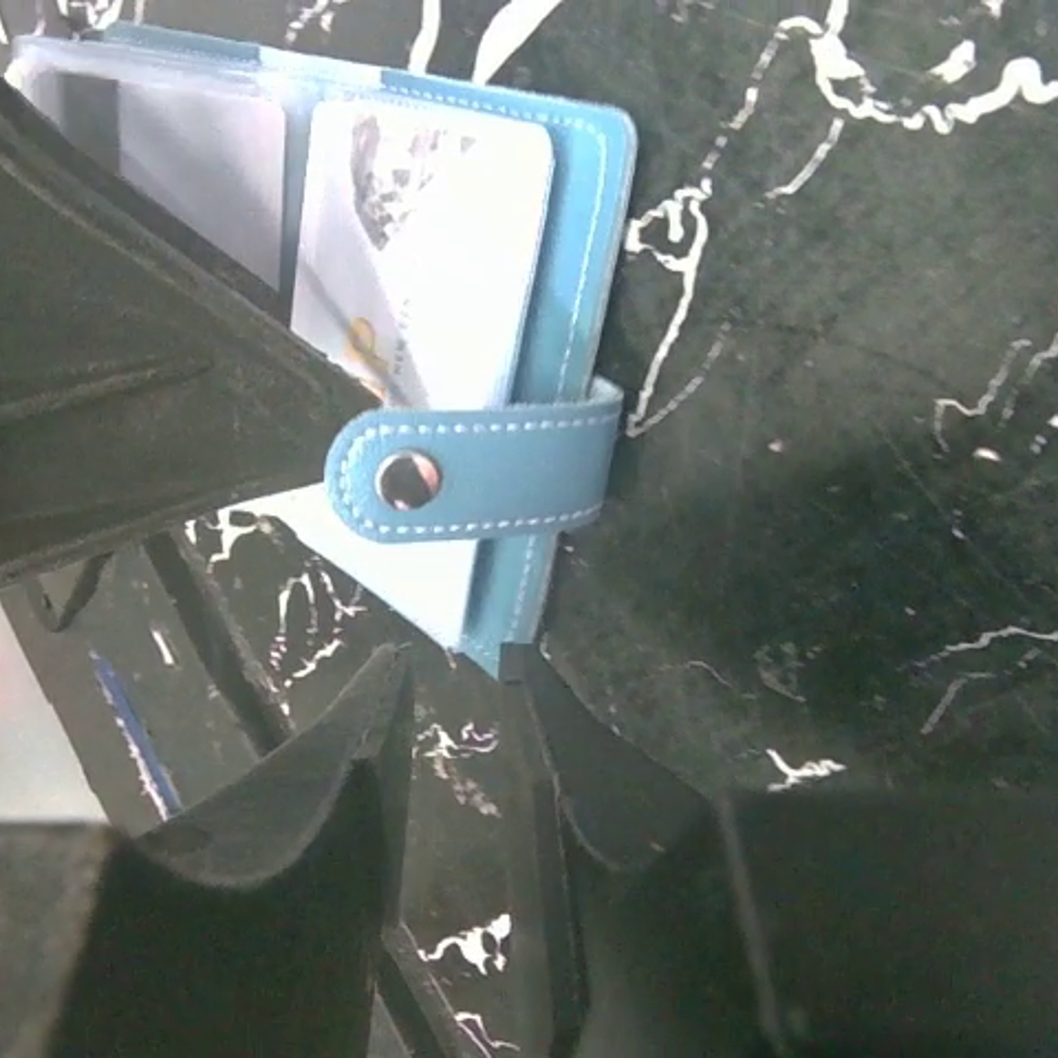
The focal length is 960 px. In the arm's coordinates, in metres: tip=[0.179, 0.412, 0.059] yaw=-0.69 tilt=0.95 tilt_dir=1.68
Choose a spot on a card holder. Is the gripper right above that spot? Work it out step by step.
Card holder: pixel (481, 479)
Spot straight below the gripper: (569, 594)
Error right in the image ≈ 0.003 m
Error up in the image ≈ 0.026 m
Image right, in the arm's axes = (cos(yaw), sin(yaw)) = (cos(-0.69), sin(-0.69)) = (0.771, -0.637)
Image up, in the arm's axes = (-sin(yaw), cos(yaw)) = (0.637, 0.771)
Move = error right × image right + error up × image up = 0.003 × (0.771, -0.637) + 0.026 × (0.637, 0.771) = (0.019, 0.018) m
Goal = tip + move = (0.179, 0.412) + (0.019, 0.018) = (0.198, 0.430) m
Length of the move = √(0.019² + 0.018²) = 0.026 m
Lined up (within 0.02 m)? 0.026 ≥ 0.02, so no
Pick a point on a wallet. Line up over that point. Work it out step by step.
Wallet: pixel (408, 192)
Spot straight below the gripper: (569, 594)
Error right in the image ≈ -0.023 m
Error up in the image ≈ 0.070 m
Image right, in the arm's axes = (cos(yaw), sin(yaw)) = (cos(-0.69), sin(-0.69)) = (0.771, -0.637)
Image up, in the arm's axes = (-sin(yaw), cos(yaw)) = (0.637, 0.771)
Move = error right × image right + error up × image up = -0.023 × (0.771, -0.637) + 0.070 × (0.637, 0.771) = (0.027, 0.069) m
Goal = tip + move = (0.179, 0.412) + (0.027, 0.069) = (0.206, 0.481) m
Length of the move = √(0.027² + 0.069²) = 0.074 m
Lined up before moving (within 0.02 m)? 0.074 ≥ 0.02, so no
